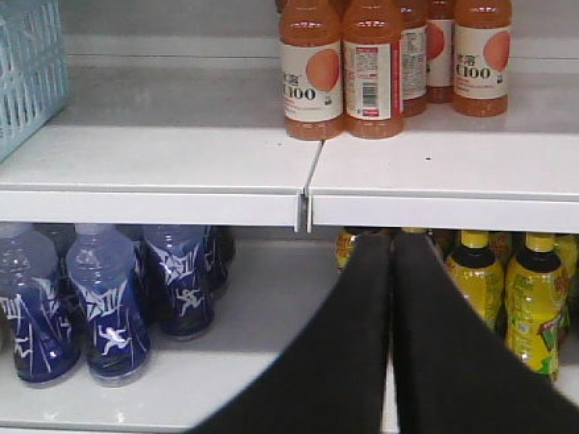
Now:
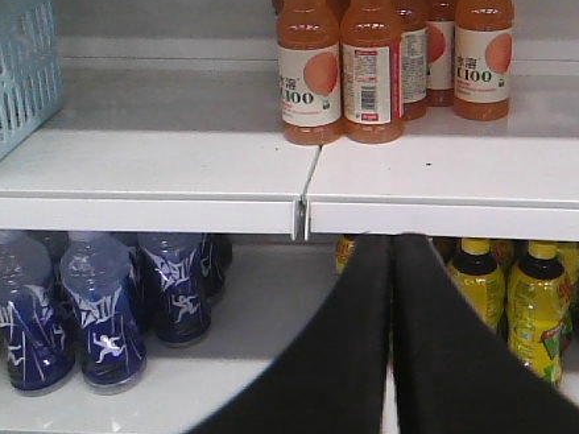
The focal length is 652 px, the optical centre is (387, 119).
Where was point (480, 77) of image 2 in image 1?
[479, 74]
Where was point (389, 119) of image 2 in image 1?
[390, 115]
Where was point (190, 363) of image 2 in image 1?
[194, 356]
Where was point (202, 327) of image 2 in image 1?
[206, 321]
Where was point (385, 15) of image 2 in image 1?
[386, 12]
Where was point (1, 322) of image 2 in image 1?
[9, 314]
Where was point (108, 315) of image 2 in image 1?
[114, 308]
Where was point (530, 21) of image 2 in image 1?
[528, 19]
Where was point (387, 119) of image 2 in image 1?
[387, 115]
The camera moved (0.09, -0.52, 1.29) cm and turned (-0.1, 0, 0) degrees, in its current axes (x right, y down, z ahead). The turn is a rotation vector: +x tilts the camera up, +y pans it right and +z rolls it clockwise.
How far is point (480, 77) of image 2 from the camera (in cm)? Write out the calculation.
In image 1: (479, 74)
Lens distortion: small
Corrected for the turn = (479, 74) rotated by (0.1, 0, 0) degrees = (479, 73)
Shift in y = 73 − 77 = -4 px, too small to triangulate
Estimated depth ≈ 71.3 cm
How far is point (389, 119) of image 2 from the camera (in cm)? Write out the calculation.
In image 1: (390, 115)
Lens distortion: small
Corrected for the turn = (390, 115) rotated by (0.1, 0, 0) degrees = (390, 114)
Shift in y = 114 − 119 = -5 px, too small to triangulate
Estimated depth ≈ 67.3 cm
